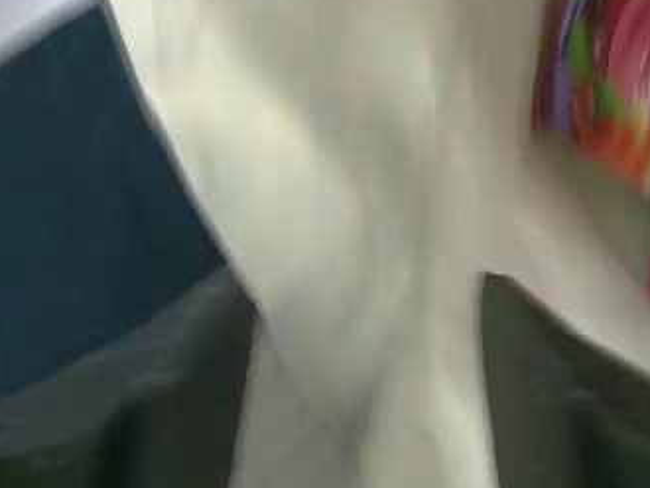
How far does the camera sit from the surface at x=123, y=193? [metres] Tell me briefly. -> The estimated depth of the surface at x=123, y=193 from the camera is 0.353m.
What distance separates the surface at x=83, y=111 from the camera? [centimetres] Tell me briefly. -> Along the camera's viewing axis, the surface at x=83, y=111 is 36.8cm out.
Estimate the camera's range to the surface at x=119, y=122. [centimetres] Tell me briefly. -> Along the camera's viewing axis, the surface at x=119, y=122 is 36.1cm out.
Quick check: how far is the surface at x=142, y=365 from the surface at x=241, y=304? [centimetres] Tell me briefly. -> The distance of the surface at x=142, y=365 from the surface at x=241, y=304 is about 4.2cm.
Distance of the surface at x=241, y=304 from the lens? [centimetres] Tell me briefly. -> The surface at x=241, y=304 has a depth from the camera of 13.8cm.
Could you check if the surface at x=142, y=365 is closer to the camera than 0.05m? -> No
